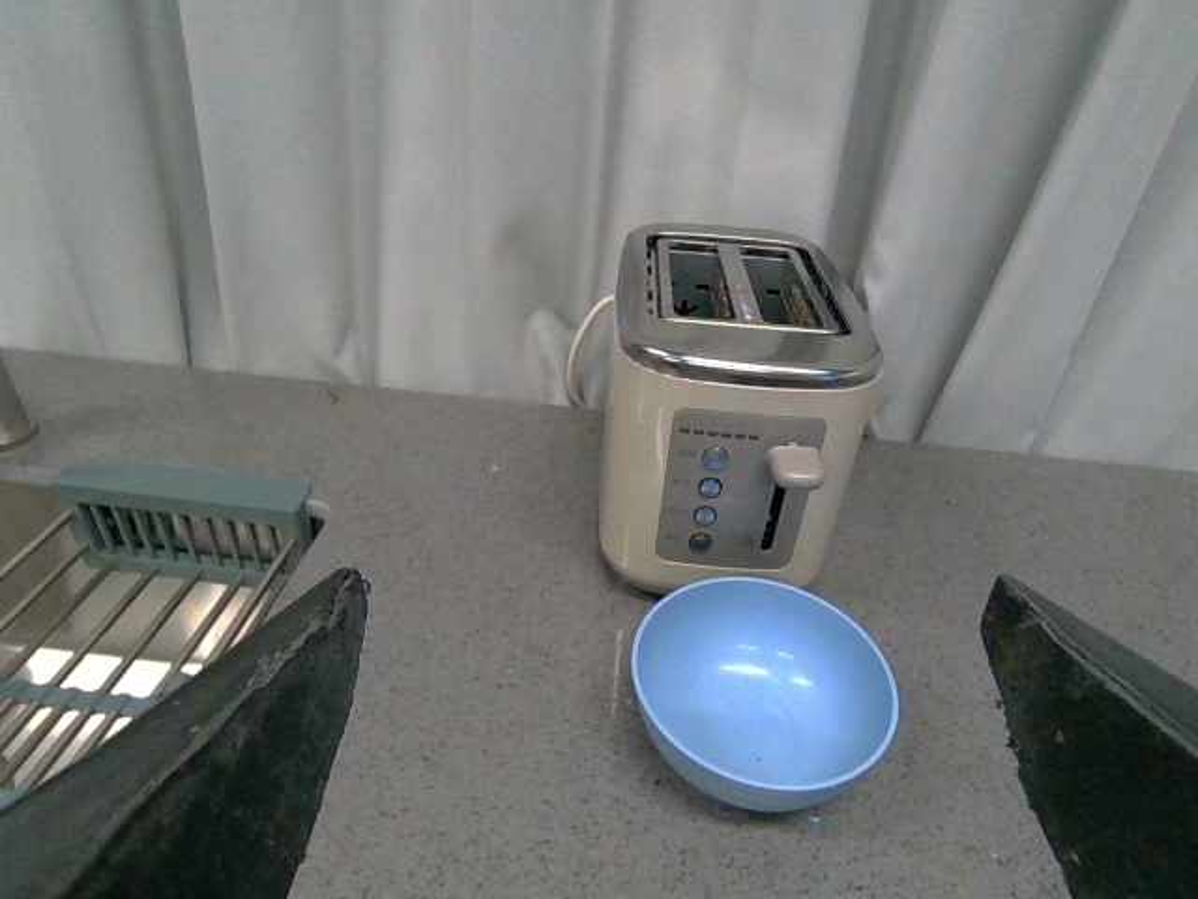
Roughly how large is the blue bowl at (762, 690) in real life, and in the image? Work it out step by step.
Physical size ~ 13.8 cm
Edge pixels: (685, 588), (839, 794)
Size in the image = sqrt((839 - 685)**2 + (794 - 588)**2) = 257 px
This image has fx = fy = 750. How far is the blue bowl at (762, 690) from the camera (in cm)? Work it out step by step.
Depth = focal length * physical size / size in the image = 750 * 13.8 / 257 = 40.3 cm
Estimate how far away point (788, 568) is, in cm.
46.8
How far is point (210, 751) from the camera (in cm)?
6.7
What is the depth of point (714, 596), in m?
0.436
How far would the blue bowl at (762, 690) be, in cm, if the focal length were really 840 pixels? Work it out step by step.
Depth = focal length * physical size / size in the image = 840 * 13.8 / 257 = 45.1 cm
